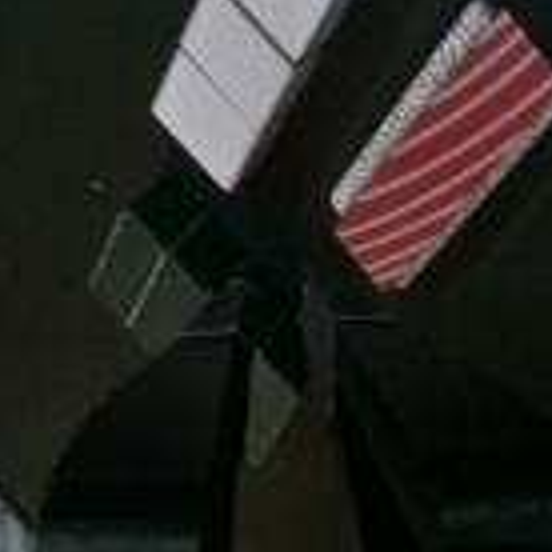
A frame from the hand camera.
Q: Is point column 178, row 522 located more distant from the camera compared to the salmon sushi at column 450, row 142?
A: no
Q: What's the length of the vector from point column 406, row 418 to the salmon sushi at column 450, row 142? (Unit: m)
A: It's about 0.136 metres.
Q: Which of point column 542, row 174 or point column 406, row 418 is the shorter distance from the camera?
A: Going with point column 406, row 418.
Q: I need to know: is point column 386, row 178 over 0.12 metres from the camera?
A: yes
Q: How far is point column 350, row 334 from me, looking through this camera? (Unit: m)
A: Roughly 0.112 metres from the viewpoint.
